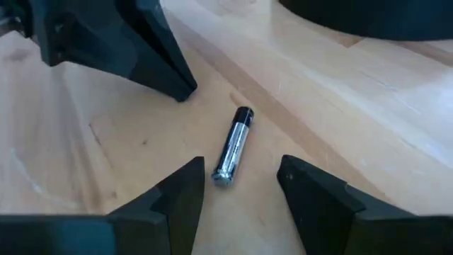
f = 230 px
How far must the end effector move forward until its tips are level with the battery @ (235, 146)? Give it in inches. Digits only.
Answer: 0.2
